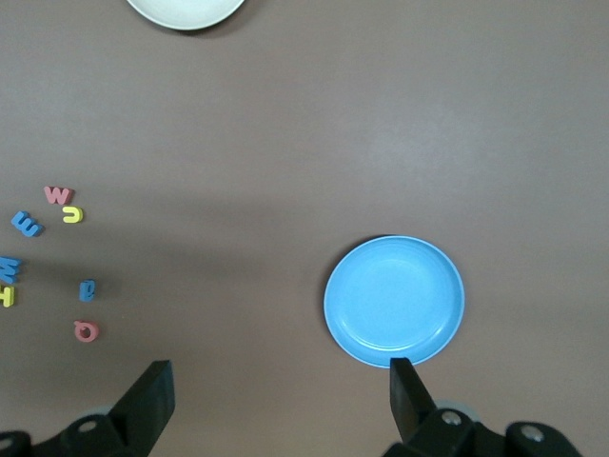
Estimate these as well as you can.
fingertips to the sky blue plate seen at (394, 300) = 40 cm
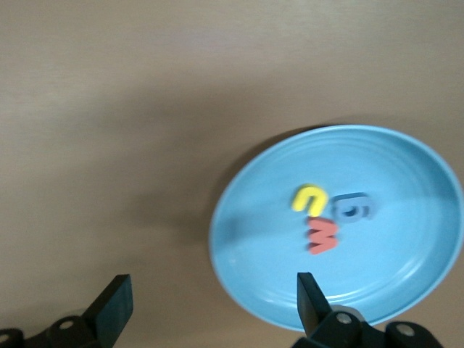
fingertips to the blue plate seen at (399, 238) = 17 cm
